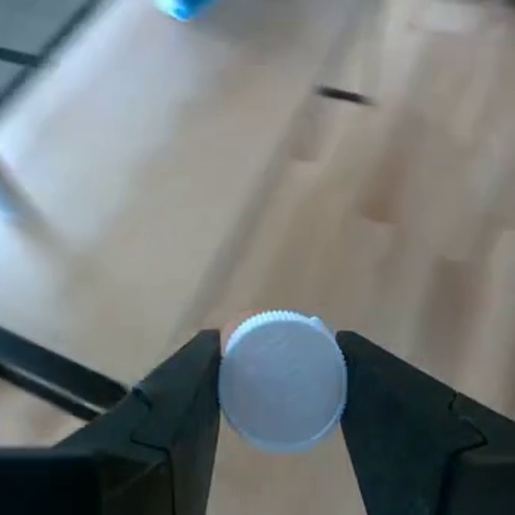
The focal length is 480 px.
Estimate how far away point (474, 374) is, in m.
0.35
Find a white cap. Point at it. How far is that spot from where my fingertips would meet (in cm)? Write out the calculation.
Where the fingertips would meet: at (286, 355), depth ≈ 11.0 cm
White cap: at (284, 373), depth ≈ 9.2 cm
Ahead = object depth − fingertip depth = 9.2 − 11.0 = -1.8 cm
Right of the fingertips ≈ -0.2 cm
Down from the fingertips ≈ 0.1 cm
Distance = √(ahead² + right² + down²) = √((-1.8)² + (-0.2)² + 0.1²) = 1.8 cm
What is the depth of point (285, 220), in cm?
44.5
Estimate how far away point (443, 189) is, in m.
0.44
